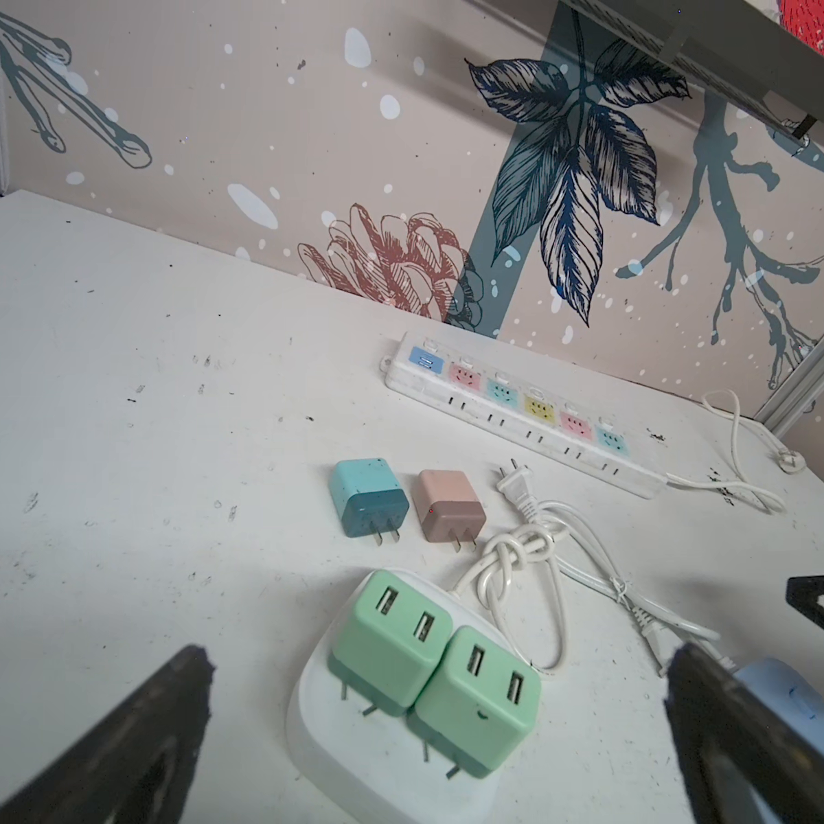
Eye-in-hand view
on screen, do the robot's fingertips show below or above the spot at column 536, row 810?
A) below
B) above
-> B
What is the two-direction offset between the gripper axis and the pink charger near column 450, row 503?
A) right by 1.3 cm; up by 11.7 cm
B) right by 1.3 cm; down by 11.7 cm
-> B
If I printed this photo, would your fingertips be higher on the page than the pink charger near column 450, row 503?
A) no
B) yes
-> A
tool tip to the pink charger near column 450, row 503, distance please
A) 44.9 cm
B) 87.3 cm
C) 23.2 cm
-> C
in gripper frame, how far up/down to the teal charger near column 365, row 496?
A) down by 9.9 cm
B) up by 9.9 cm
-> A
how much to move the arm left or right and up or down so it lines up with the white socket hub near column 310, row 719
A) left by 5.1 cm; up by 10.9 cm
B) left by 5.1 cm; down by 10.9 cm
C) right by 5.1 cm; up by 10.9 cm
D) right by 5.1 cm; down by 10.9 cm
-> B
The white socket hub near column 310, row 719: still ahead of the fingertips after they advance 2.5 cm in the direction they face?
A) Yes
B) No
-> A
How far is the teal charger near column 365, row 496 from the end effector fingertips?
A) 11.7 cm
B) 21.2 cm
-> B
